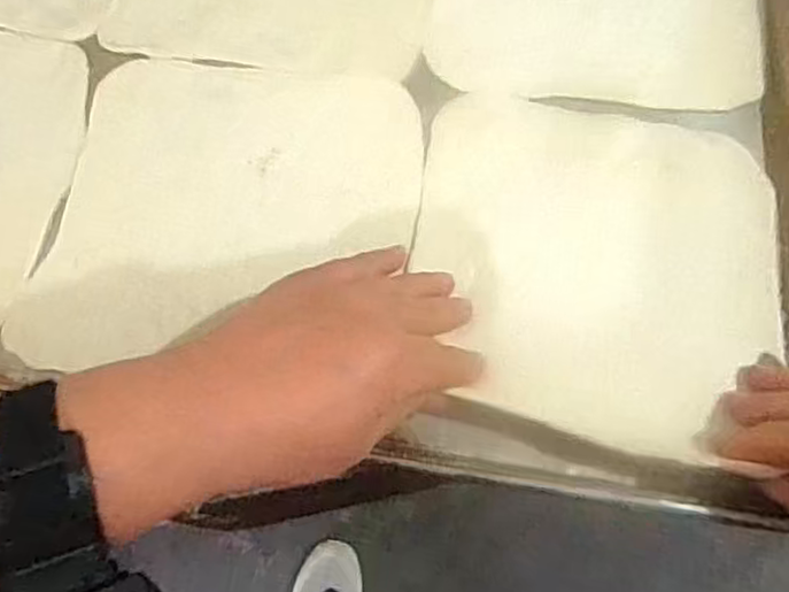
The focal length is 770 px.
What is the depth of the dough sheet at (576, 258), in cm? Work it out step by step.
Endpoints: (411, 265), (779, 265)
True size ≈ 18.4 cm
Size in pixels = 779 - 411 = 368 px
Distance from the camera = focal length · true size / size in pixels = 770 · 18.4 / 368 = 38.5 cm
